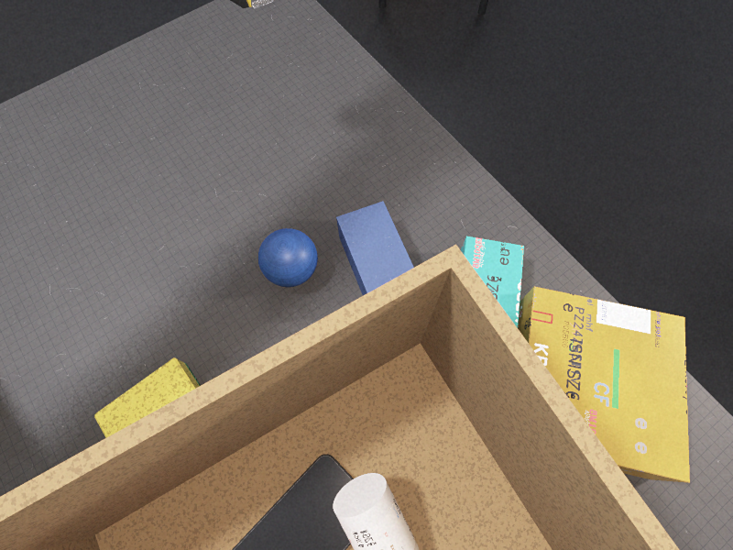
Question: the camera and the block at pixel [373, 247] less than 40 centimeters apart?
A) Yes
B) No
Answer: B

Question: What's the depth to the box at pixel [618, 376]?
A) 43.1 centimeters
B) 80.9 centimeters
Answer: A

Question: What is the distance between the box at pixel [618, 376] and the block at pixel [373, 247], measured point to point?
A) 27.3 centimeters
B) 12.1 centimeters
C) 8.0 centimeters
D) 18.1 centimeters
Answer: A

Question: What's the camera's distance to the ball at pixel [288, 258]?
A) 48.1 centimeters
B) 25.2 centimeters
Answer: A

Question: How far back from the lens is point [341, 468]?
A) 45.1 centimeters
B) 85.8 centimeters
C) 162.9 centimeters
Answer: A

